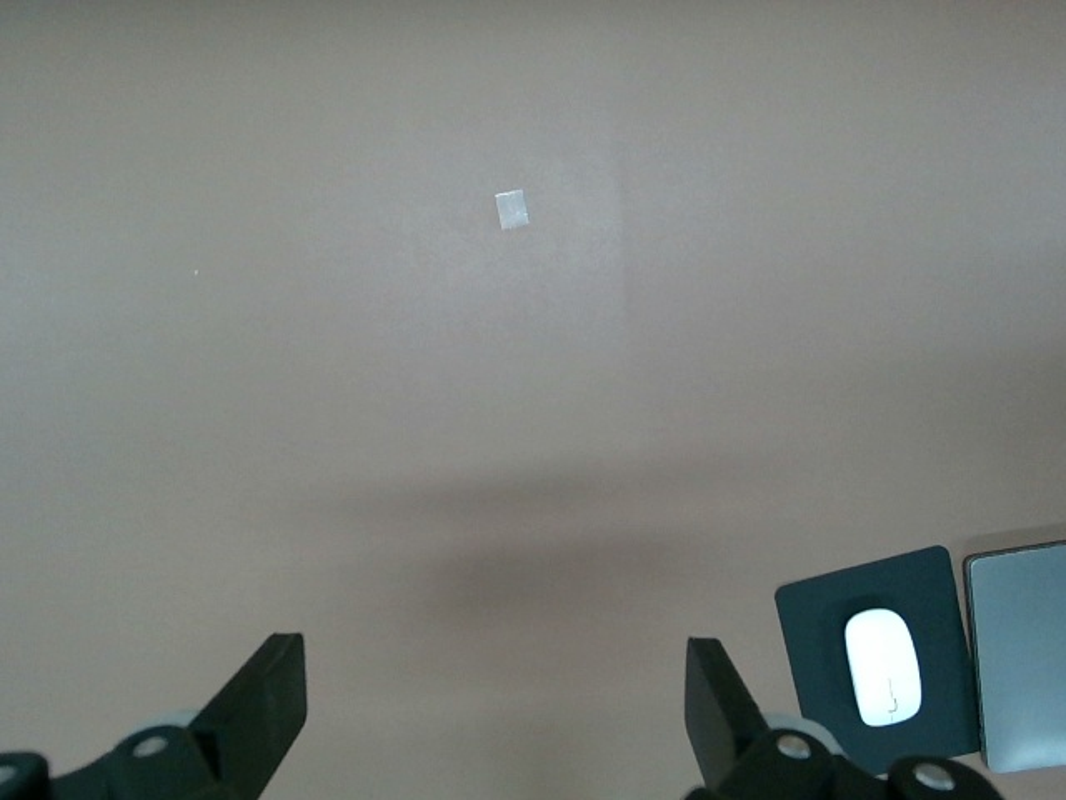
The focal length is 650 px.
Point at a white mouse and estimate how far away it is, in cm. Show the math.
Position in the image: (883, 669)
Opposite edges: (872, 608), (894, 724)
Apparent size = √((894 − 872)² + (724 − 608)²) = 118 px
Actual size ≈ 11.0 cm
Distance = focal length × actual size ÷ apparent size = 650 × 11.0 ÷ 118 = 60.6 cm
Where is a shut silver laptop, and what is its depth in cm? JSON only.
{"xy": [1020, 640], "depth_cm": 58.4}
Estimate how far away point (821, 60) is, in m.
0.533
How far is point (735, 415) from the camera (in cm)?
56.8
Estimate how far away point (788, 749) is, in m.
0.102
